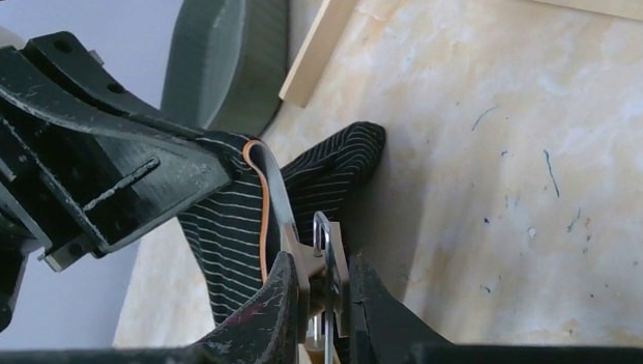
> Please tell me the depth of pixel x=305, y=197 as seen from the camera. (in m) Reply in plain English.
About 0.266 meters.
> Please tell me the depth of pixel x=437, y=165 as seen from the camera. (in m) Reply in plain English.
About 0.259 meters.
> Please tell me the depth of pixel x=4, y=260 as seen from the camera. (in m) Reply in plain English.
About 0.282 meters.
